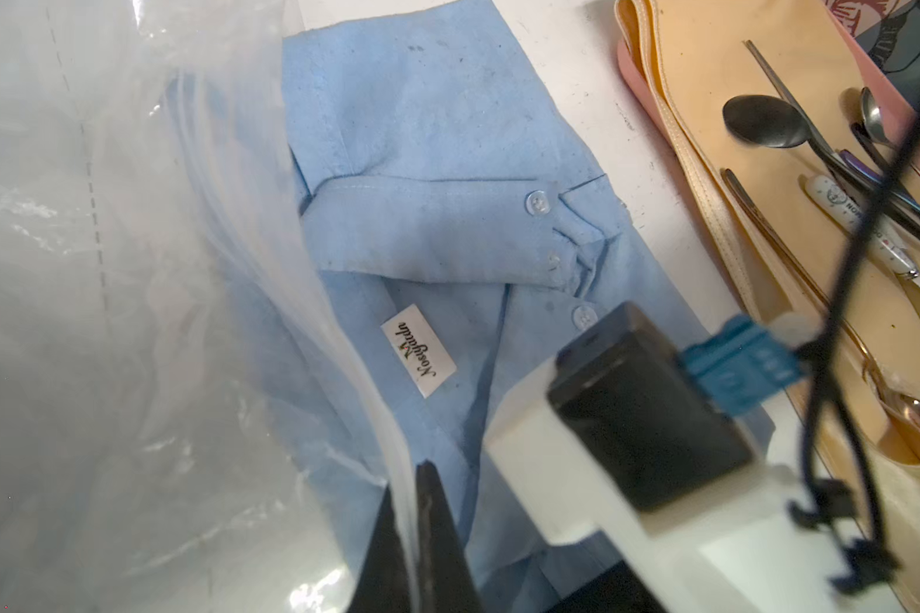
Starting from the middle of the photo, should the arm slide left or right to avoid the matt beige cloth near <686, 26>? Left
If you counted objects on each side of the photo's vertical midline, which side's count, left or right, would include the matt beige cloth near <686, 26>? Right
